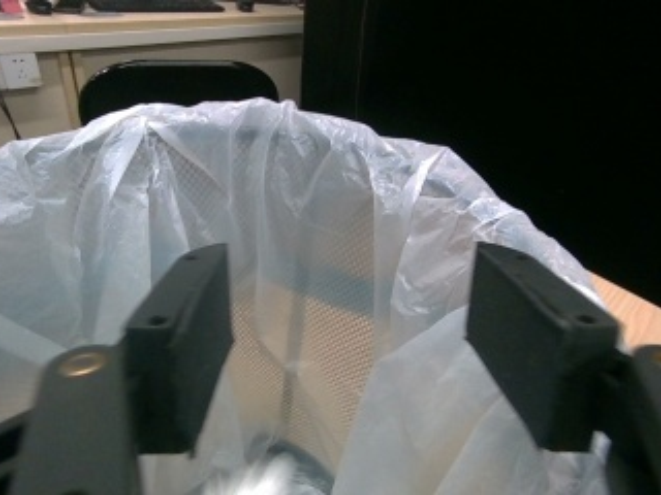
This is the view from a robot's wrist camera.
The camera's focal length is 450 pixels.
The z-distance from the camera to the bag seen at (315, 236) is 248 millimeters.
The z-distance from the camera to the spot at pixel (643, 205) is 1056 millimeters.
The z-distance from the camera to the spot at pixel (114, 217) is 211 millimeters.
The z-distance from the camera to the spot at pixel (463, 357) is 167 millimeters.
